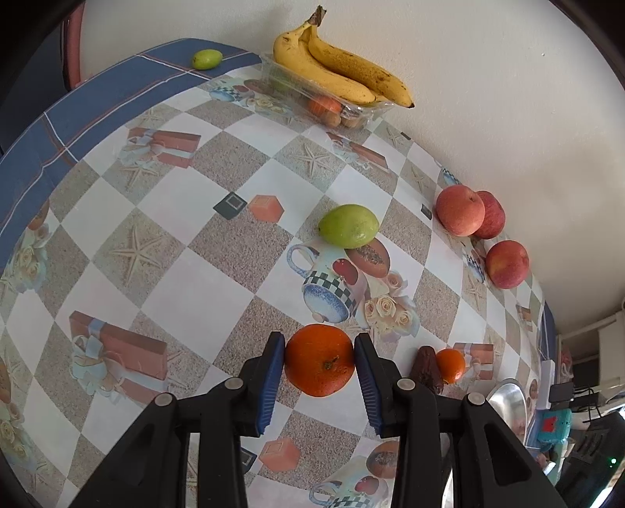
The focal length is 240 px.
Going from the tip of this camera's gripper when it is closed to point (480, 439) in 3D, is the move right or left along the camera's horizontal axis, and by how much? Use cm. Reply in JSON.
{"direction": "right", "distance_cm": 4.7}

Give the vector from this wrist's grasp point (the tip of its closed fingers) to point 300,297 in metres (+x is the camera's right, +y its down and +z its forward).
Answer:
(-0.013, -0.017, 0.064)

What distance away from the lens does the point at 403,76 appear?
0.906ft

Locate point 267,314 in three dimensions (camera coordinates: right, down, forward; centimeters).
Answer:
(-3.7, 3.0, 17.9)

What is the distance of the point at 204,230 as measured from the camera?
0.18m

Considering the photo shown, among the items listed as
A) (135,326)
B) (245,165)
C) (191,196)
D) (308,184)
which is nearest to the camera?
(135,326)

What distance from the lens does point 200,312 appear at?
0.523 feet

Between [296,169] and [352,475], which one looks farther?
[296,169]

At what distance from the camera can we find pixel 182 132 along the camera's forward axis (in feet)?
0.65

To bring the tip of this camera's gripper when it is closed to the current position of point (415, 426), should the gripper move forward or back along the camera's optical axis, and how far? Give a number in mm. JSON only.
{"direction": "back", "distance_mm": 77}

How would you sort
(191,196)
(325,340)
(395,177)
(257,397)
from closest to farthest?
(257,397)
(325,340)
(191,196)
(395,177)

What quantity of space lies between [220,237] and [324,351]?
129 mm

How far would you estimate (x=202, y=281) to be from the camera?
0.17 m

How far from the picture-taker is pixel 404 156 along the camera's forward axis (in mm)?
334

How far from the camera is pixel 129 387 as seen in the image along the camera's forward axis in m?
0.12

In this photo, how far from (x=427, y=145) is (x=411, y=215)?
0.667ft

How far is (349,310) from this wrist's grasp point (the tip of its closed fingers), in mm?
81

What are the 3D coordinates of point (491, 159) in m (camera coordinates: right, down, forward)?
(0.316, -0.209, 0.311)

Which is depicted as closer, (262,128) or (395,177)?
(262,128)

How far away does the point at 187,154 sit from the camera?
19.2 cm

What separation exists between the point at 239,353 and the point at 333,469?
12.5 cm

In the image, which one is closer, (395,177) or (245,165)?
(245,165)

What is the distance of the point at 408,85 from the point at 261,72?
250 mm

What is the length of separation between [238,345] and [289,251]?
3.45 inches

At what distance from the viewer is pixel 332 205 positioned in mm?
235

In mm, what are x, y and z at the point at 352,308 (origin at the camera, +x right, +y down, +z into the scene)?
(32, 30, 208)

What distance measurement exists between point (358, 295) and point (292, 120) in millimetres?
235
